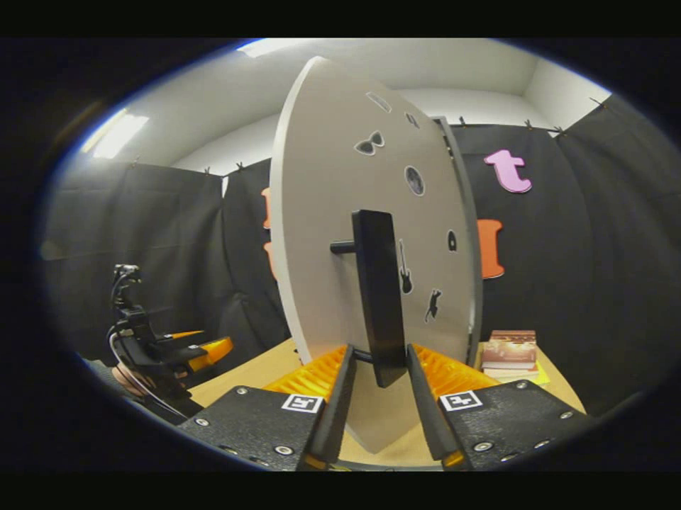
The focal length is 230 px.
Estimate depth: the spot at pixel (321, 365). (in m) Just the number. 0.114
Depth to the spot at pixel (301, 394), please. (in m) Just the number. 0.084
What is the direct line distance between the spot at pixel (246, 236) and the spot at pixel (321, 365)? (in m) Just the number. 1.088
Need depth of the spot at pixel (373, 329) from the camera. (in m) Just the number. 0.121
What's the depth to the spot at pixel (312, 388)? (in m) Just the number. 0.088
